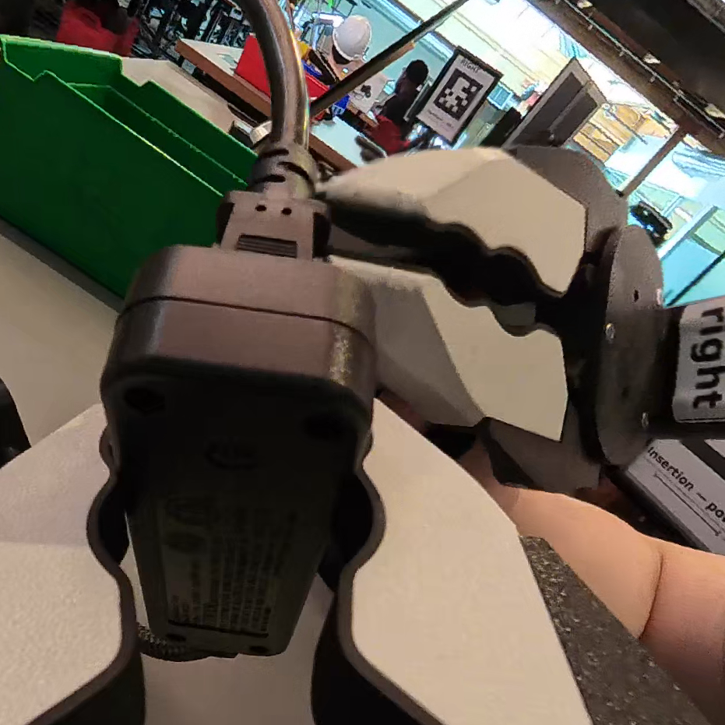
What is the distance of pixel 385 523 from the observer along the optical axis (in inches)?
3.66

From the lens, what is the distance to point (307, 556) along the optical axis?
111mm

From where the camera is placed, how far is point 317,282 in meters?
0.091

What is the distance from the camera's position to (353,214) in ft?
0.436

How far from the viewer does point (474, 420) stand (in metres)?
0.154
